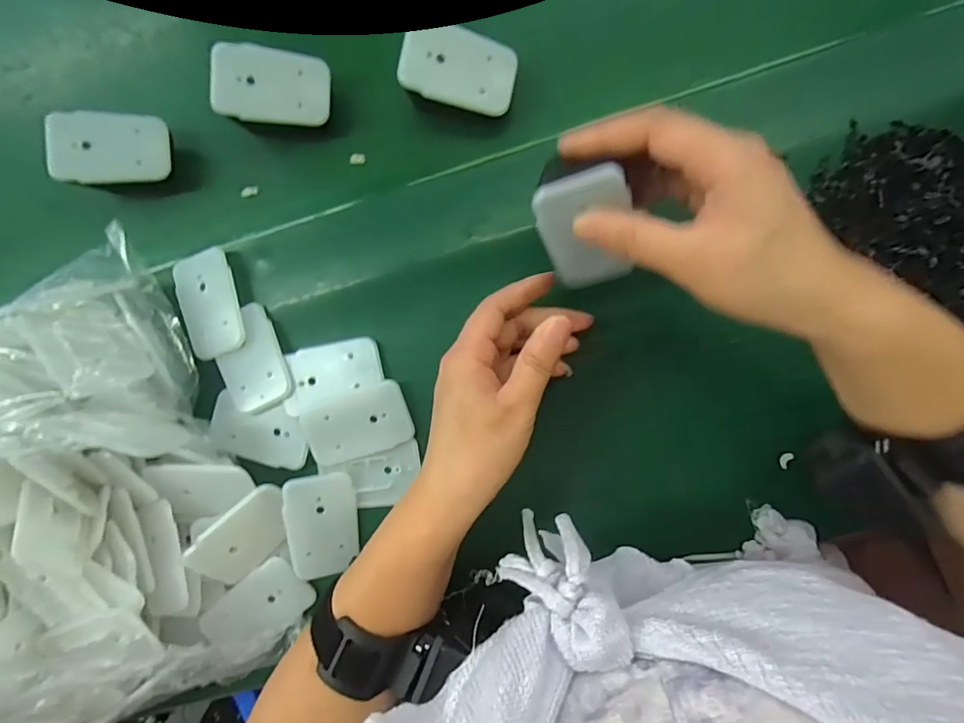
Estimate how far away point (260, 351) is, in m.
0.312
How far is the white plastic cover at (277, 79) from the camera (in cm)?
29.3
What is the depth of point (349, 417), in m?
0.308
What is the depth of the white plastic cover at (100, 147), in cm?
30.5
